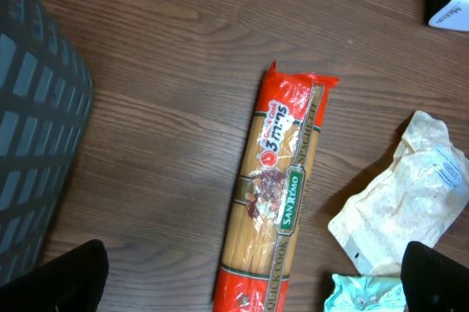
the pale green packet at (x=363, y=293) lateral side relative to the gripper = right
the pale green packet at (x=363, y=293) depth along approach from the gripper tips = 0.16 meters
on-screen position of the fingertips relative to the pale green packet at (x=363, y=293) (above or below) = above
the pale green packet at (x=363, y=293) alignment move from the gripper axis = right by 0.14 meters, down by 0.23 meters
